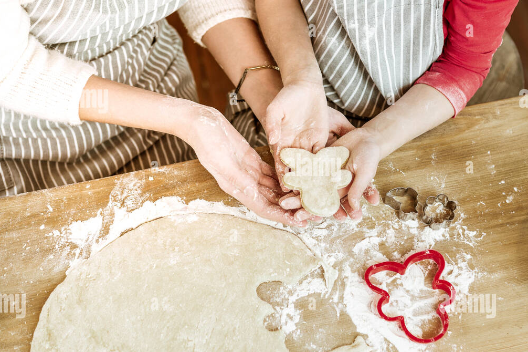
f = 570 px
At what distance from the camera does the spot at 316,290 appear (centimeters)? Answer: 51.8 cm
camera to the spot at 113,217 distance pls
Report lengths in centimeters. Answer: 54.8 cm
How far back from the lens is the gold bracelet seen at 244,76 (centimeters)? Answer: 65.6 cm
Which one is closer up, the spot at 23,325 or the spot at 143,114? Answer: The spot at 23,325
